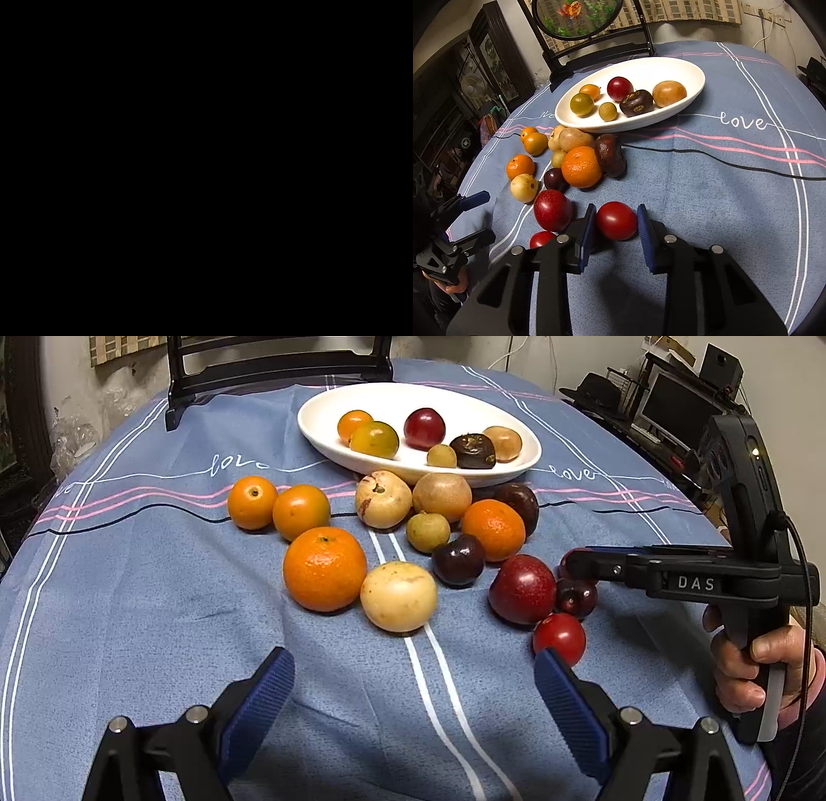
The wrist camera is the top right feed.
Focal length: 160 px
pixel x=625, y=142 vs the red tomato at x=616, y=220 nearer: The red tomato at x=616, y=220
the white oval plate at x=658, y=69 farther than the red plum at x=552, y=210 by: 14.1 cm
pixel x=528, y=65 distance from viewpoint: 120.3 cm
